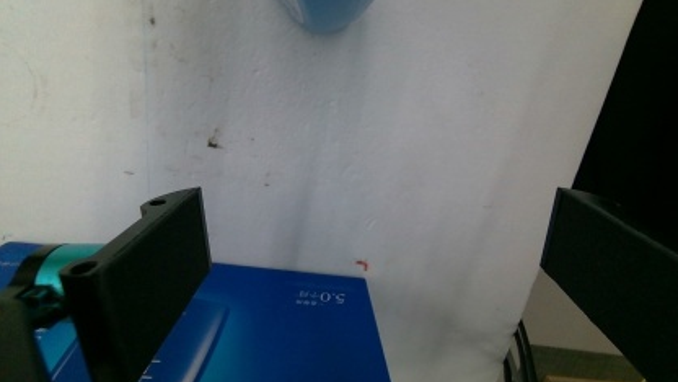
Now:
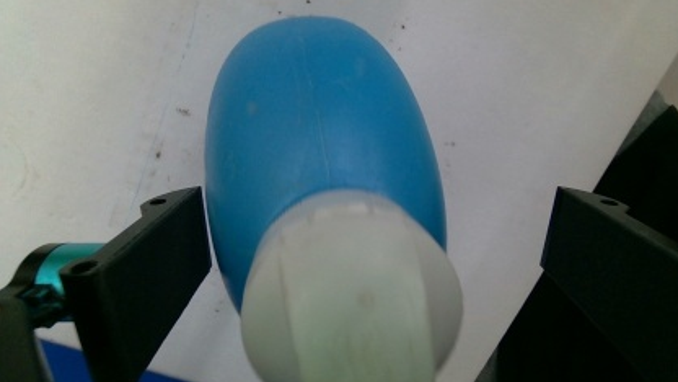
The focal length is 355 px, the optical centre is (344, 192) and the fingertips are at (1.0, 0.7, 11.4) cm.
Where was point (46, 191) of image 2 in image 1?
[60, 95]
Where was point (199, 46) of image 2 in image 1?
out of view
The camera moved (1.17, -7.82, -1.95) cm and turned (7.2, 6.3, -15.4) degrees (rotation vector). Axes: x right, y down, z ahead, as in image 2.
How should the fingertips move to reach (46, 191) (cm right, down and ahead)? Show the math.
In image 1: (60, 95)
Lens distortion: small
With the camera's turn undone = (60, 95) rotated by (-7.2, -6.3, 15.4) degrees = (37, 54)
Parallax in y = 54 - 191 = -137 px
Pixels from centre = 54 - 192 = -138 px
Depth = (focal length × move down - pixels from centre × move ahead) / parallax = (355 × (-7.82) - (-138) × (-1.95)) / (-137) = (-2776.1 - 269.1) / (-137) = -3045.2 / (-137) = 22.2 cm
Right of the camera ≈ -18.8 cm
Down from the camera ≈ -0.1 cm
Offset = (right, down, depth) - fingertips = (-18.8, -0.1, 22.2) - (1.0, 0.7, 11.4) = (-19.8, -0.8, 10.8) cm
Between the fingers? no
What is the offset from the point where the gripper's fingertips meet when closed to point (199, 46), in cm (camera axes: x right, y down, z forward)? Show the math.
In image 1: out of view, so can't triangulate
Depth by eye ≈ 20.9 cm
Right of the camera = (x - centre x) × depth / focal length = (199 - 344) × 20.9 / 355 = -8.5 cm
Down from the camera = (y - centre y) × depth / focal length = (46 - 192) × 20.9 / 355 = -8.6 cm
Offset = (right, down, depth) - fingertips = (-8.5, -8.6, 20.9) - (1.0, 0.7, 11.4) = (-9.5, -9.3, 9.5) cm
Between the fingers? no
